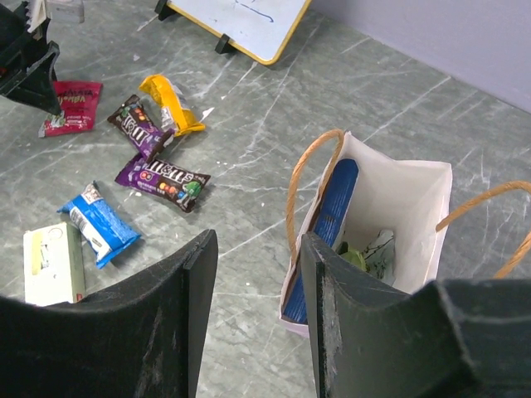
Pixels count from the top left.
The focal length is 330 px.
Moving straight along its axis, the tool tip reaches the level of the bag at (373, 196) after 115 millimeters.
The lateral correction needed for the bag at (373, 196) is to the right.
